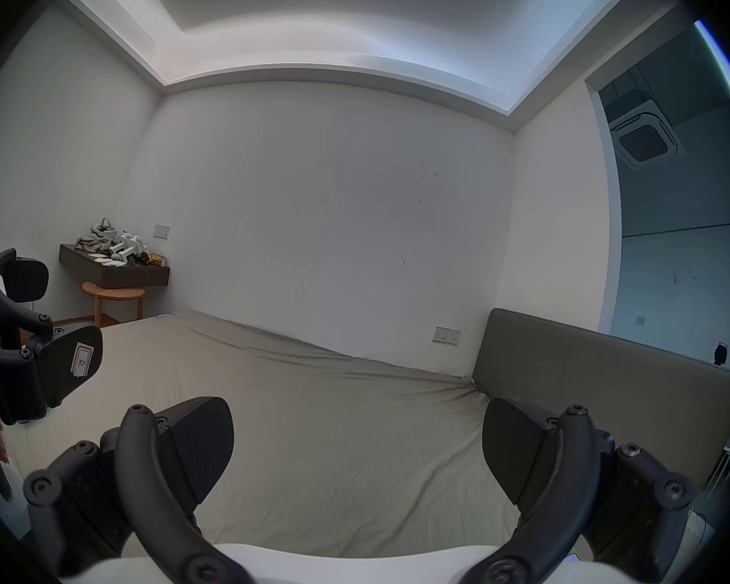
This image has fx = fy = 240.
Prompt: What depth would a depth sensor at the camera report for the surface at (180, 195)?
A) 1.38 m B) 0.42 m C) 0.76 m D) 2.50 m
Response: A

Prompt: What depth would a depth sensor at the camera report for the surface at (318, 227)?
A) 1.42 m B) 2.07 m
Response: A

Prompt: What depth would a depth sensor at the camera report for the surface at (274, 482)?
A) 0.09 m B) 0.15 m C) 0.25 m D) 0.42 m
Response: D

